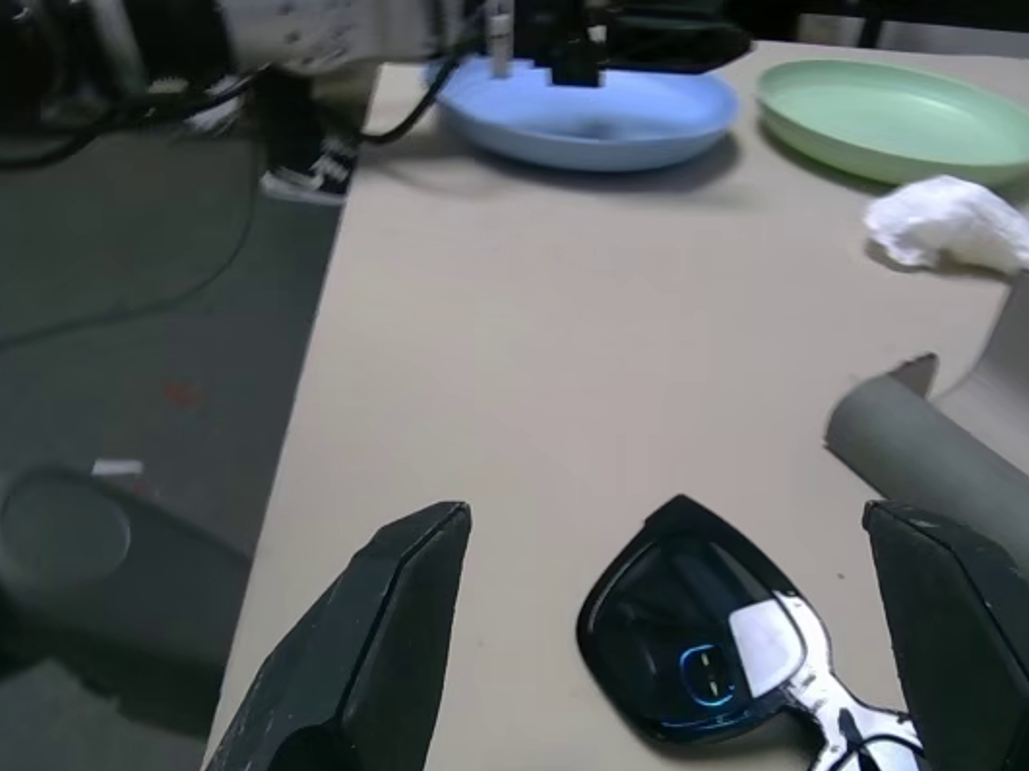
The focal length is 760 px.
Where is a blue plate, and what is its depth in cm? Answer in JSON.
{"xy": [644, 121], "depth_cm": 47.9}
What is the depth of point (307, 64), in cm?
35.4
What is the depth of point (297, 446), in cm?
24.1
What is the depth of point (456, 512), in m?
0.12
